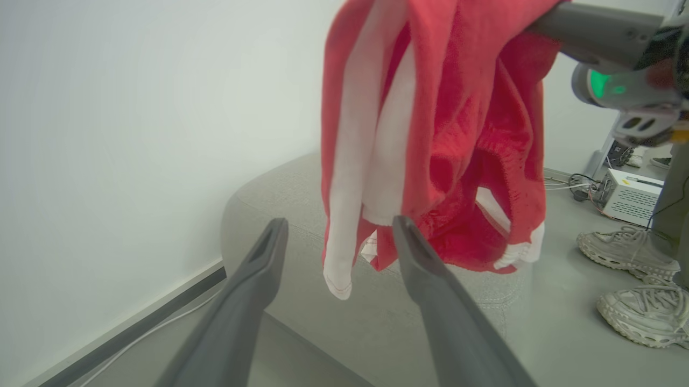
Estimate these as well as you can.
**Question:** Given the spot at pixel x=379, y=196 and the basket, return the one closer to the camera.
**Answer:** not in frame

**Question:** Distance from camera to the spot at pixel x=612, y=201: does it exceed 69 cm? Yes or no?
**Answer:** yes

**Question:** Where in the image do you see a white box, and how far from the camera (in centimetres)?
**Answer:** x=630, y=196, 99.6 cm

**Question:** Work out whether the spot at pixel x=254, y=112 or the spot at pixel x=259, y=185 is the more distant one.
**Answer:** spot at pixel x=254, y=112

